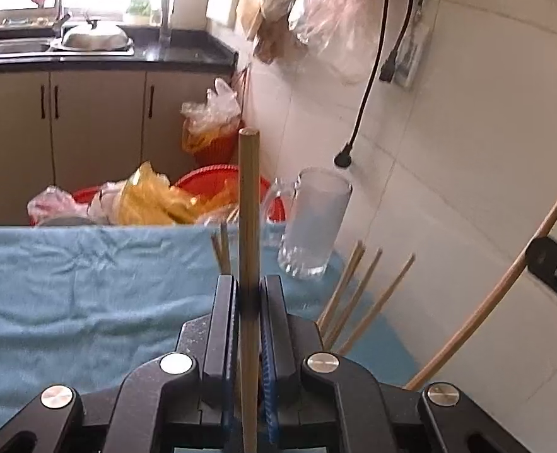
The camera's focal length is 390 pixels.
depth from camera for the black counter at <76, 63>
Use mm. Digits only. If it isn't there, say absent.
1158
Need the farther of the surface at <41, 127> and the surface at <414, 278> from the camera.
surface at <41, 127>
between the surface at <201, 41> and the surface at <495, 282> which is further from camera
surface at <201, 41>
